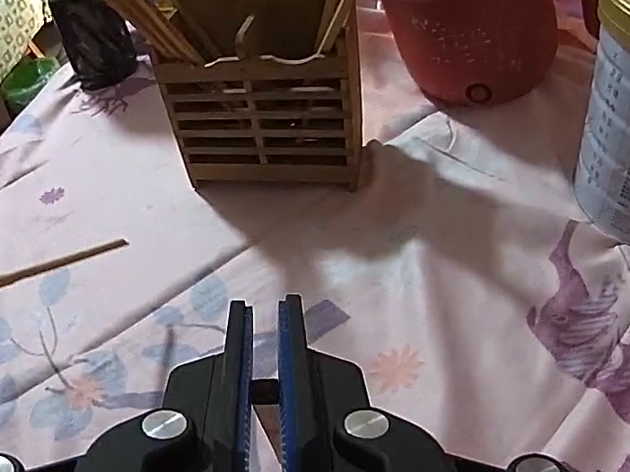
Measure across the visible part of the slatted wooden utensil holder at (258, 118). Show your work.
True size ≈ 14.8 cm
Edge pixels: (173, 133), (360, 100)
Apparent size = √((360 - 173)² + (133 - 100)²) = 190 px
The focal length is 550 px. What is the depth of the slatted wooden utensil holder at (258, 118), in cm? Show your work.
Depth = focal length × true size / apparent size = 550 × 14.8 / 190 = 42.8 cm
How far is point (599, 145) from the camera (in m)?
0.336
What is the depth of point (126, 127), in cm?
56.0
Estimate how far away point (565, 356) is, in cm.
29.0
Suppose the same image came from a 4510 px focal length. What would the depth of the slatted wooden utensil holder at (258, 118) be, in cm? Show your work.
Depth = focal length × true size / apparent size = 4510 × 14.8 / 190 = 351.3 cm
